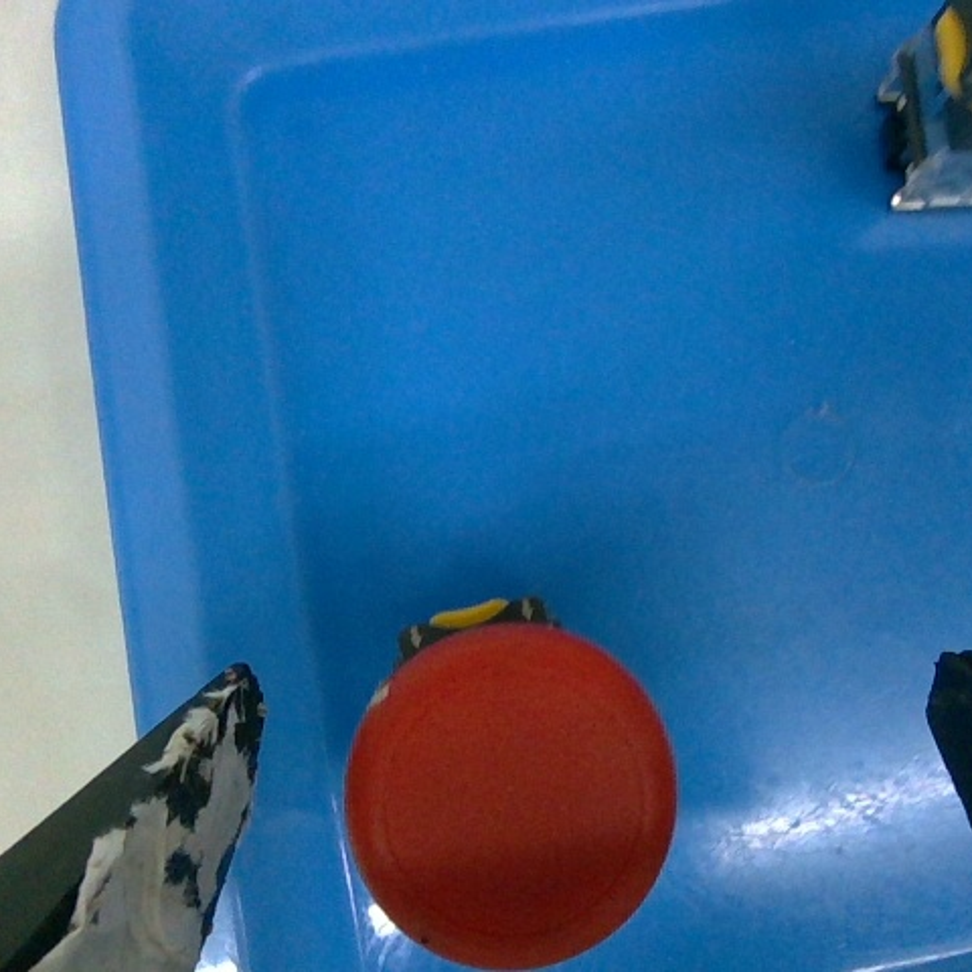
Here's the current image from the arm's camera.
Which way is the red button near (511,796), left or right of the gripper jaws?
left
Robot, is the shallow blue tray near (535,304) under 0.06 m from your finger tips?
no
